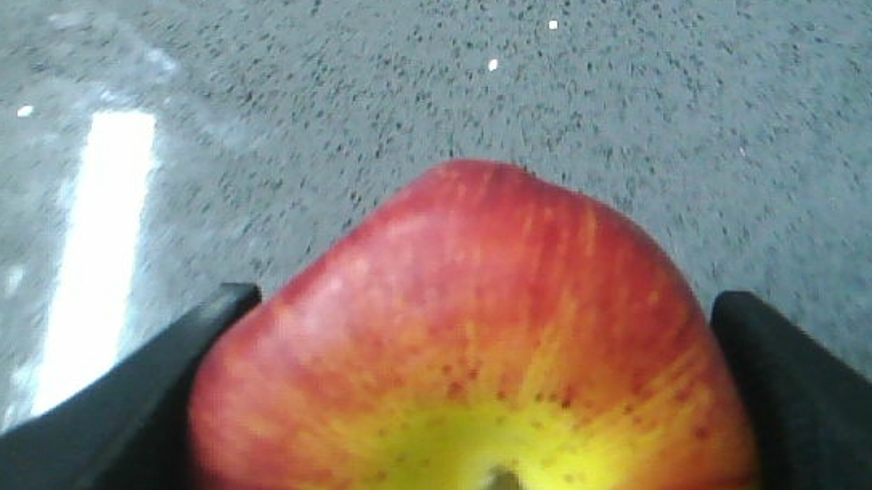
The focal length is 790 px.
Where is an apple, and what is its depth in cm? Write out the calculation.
Pixel: (490, 376)
Edge pixels: (206, 359), (721, 359)
Size in the image = 721 - 206 = 515 px
True size ≈ 5.9 cm
Distance = focal length * true size / size in the image = 790 * 5.9 / 515 = 9.1 cm
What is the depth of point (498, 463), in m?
0.085
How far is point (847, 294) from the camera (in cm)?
29.0
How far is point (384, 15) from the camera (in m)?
0.324
